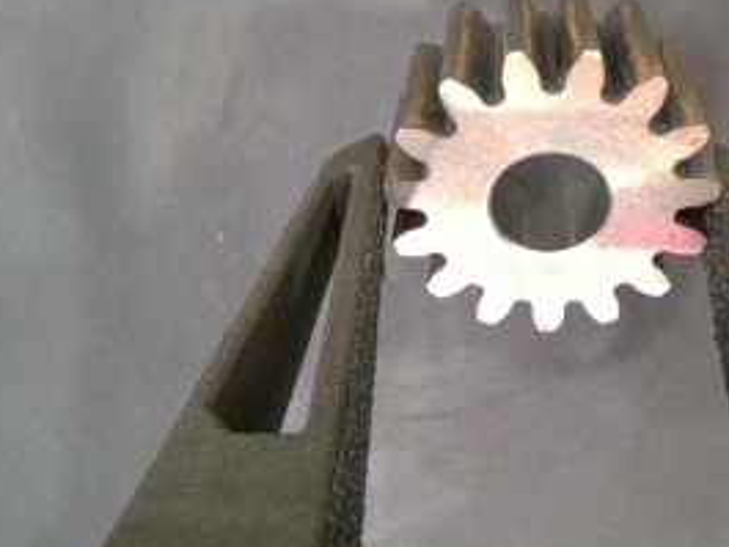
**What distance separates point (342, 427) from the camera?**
The camera is 7.9 cm from point (342, 427).

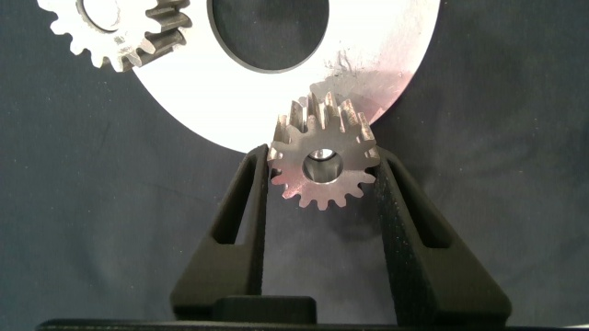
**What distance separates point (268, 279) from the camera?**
The camera is 22.5 cm from point (268, 279).

